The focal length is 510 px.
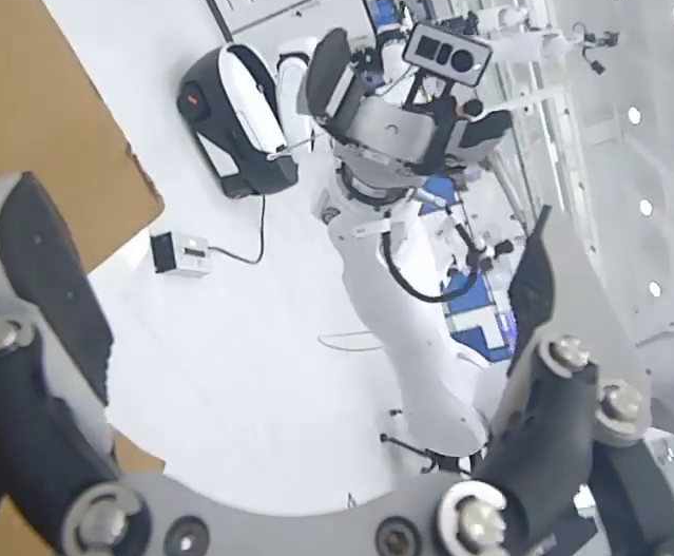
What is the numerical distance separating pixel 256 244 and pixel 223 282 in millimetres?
438

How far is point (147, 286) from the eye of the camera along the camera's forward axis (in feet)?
5.582

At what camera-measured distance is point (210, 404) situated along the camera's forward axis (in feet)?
6.177

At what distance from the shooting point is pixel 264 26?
106.79 inches

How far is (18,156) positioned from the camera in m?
0.223

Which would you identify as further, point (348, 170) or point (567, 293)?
point (348, 170)

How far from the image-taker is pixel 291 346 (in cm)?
266.3

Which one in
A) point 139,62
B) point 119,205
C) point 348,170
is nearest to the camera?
point 119,205

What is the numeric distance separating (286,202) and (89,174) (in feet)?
9.317

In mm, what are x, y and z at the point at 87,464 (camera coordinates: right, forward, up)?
(-35, 72, -26)

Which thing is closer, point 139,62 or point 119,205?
point 119,205

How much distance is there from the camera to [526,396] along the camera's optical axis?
0.087 meters

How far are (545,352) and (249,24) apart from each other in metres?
3.055

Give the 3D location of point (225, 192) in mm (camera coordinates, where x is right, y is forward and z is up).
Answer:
(-512, 2279, 390)

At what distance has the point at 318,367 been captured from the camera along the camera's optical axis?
2.910 m

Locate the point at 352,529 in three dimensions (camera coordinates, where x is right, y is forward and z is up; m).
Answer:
(0.002, 0.067, -0.030)

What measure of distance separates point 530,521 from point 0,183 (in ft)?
0.345

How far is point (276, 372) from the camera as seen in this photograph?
2.438 m

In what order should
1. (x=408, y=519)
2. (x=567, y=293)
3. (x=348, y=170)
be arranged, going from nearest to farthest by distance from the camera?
1. (x=408, y=519)
2. (x=567, y=293)
3. (x=348, y=170)

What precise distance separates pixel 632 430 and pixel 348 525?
0.049 metres

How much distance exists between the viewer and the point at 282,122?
2.164 m

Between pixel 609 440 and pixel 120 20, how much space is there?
2.220 metres

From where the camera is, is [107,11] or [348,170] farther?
[107,11]
